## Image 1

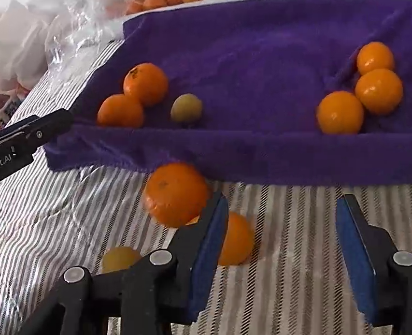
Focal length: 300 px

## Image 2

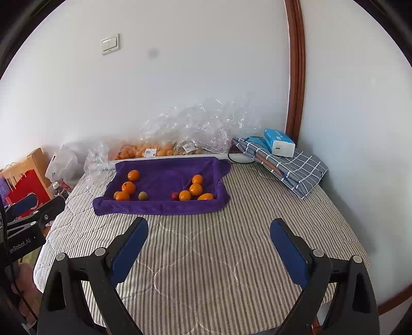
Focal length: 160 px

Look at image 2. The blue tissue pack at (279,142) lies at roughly fifty-one centimetres from the camera.
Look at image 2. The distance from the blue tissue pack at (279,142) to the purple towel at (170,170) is thirty-nine centimetres.
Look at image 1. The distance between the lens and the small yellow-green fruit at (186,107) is twenty-three centimetres.
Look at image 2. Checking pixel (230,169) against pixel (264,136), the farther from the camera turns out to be pixel (264,136).
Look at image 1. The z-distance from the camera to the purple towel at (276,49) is twenty-seven centimetres.
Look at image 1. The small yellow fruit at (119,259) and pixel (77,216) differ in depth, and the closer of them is the small yellow fruit at (119,259).
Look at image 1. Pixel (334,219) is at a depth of sixteen centimetres.
